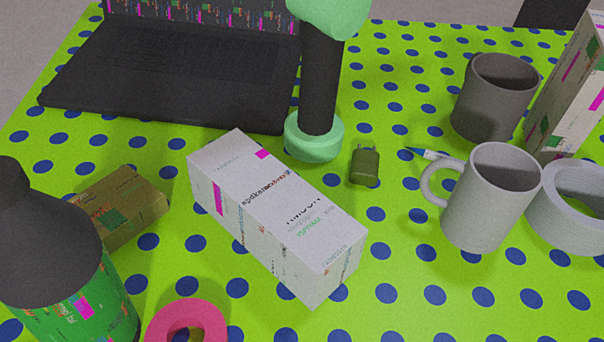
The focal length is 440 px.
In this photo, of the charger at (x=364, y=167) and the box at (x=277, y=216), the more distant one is the charger.
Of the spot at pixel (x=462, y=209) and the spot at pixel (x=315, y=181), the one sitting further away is the spot at pixel (x=315, y=181).
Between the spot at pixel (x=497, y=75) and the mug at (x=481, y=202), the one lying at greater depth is the spot at pixel (x=497, y=75).
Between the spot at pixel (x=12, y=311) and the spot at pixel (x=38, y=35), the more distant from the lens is the spot at pixel (x=38, y=35).
